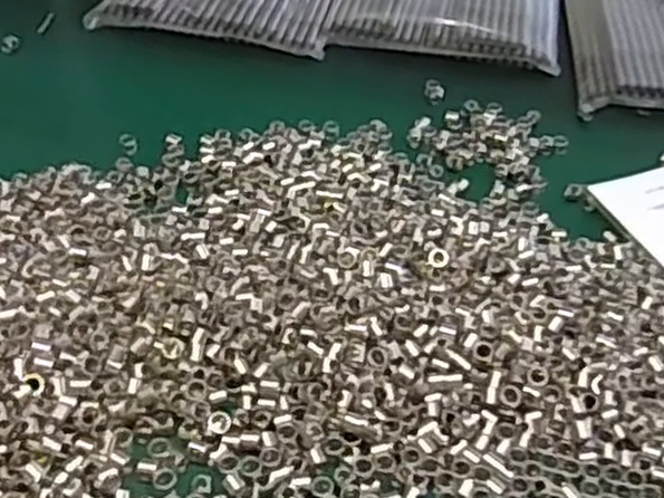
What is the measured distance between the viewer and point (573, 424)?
0.418 meters

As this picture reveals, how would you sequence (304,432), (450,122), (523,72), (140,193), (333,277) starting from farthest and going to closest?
(523,72) → (450,122) → (140,193) → (333,277) → (304,432)

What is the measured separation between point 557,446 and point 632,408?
1.71 inches

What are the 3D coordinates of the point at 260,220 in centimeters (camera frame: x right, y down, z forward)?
(-4.2, -1.7, 53.4)

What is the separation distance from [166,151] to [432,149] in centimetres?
17.5

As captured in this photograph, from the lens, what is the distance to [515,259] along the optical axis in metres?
0.485

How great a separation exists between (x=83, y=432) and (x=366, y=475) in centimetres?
13.3

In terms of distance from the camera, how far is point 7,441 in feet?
1.361

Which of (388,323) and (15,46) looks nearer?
(388,323)

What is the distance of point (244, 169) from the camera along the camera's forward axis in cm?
56.9

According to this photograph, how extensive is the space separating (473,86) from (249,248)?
242 mm

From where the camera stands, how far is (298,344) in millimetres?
441

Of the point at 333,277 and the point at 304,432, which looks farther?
the point at 333,277

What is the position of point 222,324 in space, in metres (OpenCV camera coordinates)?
(-0.054, 0.038, 0.449)

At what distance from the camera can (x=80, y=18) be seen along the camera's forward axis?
2.344ft

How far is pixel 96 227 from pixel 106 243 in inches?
0.66

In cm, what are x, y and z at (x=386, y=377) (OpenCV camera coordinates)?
(2.7, 6.3, 43.2)

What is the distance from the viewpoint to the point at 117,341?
44.6 cm

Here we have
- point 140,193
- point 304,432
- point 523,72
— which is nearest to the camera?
point 304,432

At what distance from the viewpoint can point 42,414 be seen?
42.4 centimetres

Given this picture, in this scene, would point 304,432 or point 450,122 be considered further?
point 450,122

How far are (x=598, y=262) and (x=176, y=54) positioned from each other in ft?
1.218

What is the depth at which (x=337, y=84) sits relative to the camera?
0.657 m
